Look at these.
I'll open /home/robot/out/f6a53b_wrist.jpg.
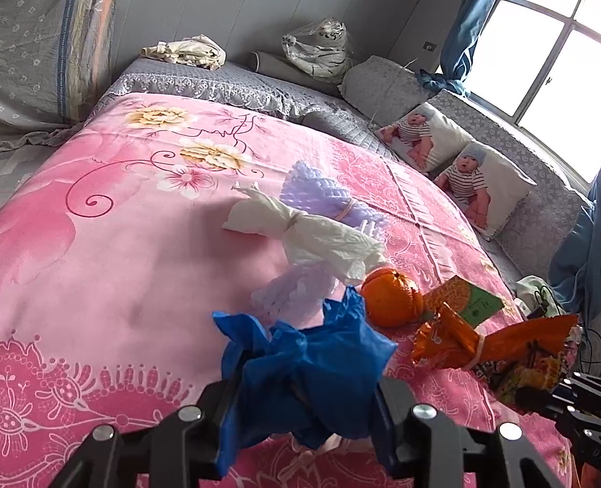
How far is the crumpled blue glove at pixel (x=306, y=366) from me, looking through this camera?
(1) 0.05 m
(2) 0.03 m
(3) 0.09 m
3
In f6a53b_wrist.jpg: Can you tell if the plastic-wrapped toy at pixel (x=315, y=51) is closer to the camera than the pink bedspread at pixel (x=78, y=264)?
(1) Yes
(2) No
2
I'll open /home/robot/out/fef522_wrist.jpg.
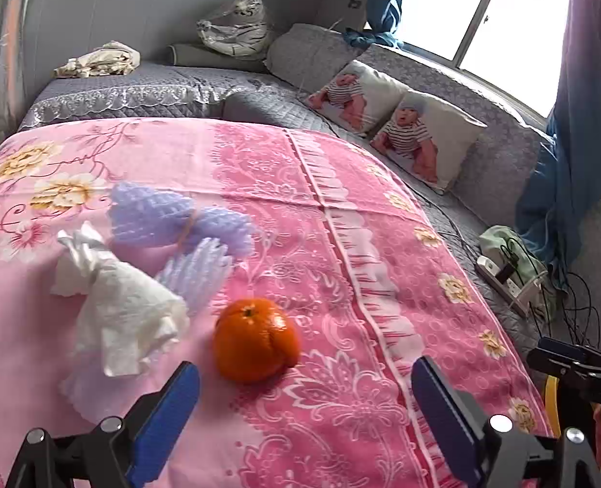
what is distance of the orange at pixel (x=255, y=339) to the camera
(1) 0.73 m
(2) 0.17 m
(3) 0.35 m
2
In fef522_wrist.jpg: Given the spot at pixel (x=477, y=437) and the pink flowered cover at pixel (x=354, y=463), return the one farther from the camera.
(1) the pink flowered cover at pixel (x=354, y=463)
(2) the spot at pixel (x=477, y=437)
1
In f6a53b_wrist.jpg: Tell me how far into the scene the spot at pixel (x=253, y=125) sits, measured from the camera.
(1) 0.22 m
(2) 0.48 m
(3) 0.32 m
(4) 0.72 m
2
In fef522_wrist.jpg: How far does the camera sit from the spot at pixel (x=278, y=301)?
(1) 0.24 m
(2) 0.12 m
1
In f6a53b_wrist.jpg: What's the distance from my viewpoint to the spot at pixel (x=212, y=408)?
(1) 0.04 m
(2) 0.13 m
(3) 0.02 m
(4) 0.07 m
4
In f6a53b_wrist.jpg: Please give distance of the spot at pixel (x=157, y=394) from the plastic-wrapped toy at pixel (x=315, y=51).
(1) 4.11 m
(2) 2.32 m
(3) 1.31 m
2
